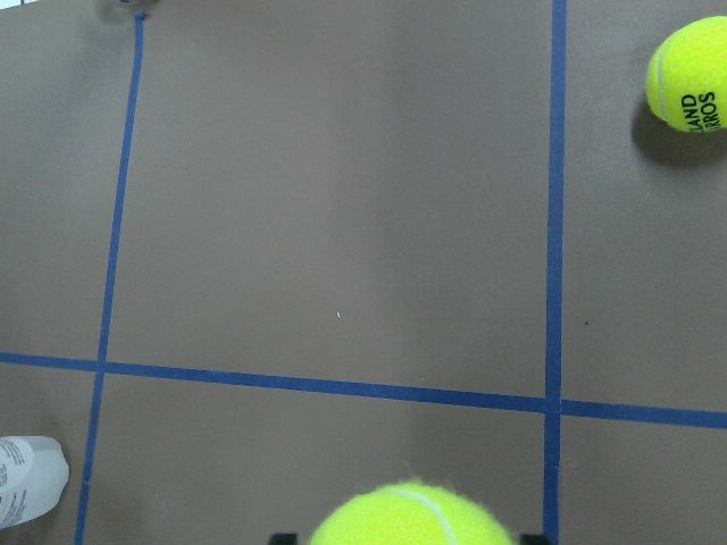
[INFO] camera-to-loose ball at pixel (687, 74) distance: 308 mm
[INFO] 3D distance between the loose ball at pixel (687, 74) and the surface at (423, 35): 203 mm
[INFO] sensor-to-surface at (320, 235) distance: 432 mm
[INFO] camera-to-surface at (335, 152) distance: 440 mm
